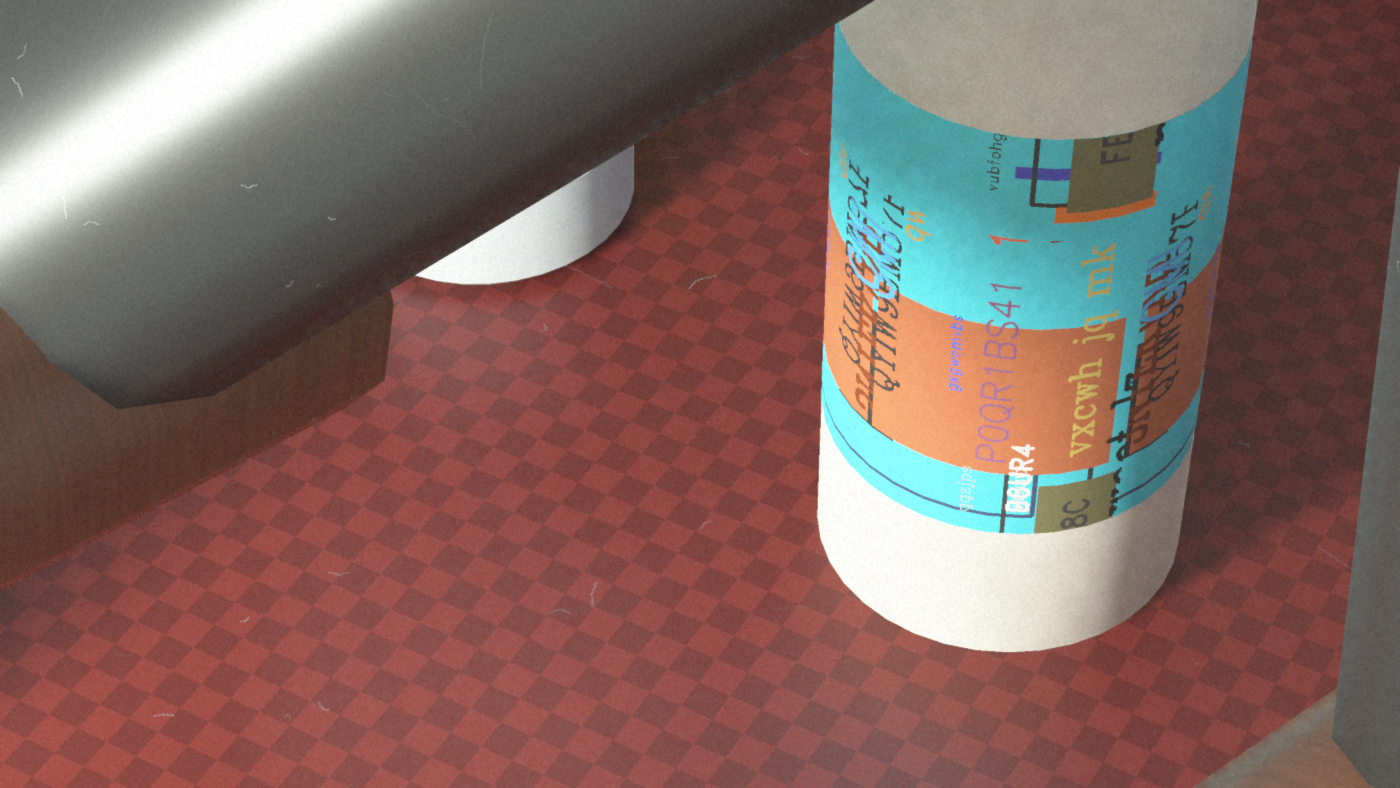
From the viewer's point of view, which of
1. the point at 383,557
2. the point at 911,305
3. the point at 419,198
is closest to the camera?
the point at 419,198

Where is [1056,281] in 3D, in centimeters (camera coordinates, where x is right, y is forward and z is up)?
(7.5, 69.2, 2.4)

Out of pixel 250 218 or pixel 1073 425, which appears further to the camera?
pixel 1073 425

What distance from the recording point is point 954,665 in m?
0.769

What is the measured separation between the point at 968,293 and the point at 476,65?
290mm

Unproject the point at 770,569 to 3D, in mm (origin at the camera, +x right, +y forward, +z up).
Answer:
(17, 791, -42)

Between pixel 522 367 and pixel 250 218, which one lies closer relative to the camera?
pixel 250 218

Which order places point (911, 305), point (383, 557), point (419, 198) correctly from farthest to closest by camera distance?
point (383, 557) → point (911, 305) → point (419, 198)

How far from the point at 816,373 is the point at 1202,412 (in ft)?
0.322

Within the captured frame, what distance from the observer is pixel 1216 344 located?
0.849 metres

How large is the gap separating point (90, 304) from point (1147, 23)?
0.866 ft

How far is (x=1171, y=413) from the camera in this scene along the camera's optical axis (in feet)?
2.424

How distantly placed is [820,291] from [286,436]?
358 millimetres

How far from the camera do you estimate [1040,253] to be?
2.251 feet

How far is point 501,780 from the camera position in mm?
744

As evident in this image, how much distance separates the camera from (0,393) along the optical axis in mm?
462

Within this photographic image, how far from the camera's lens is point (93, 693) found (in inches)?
30.03

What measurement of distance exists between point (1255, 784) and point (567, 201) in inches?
14.75

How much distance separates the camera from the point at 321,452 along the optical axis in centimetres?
82.0

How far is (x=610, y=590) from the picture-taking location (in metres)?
0.786

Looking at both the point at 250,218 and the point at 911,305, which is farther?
the point at 911,305

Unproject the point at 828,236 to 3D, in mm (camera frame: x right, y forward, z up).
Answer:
(29, 739, 35)

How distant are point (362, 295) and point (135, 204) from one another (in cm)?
3.7
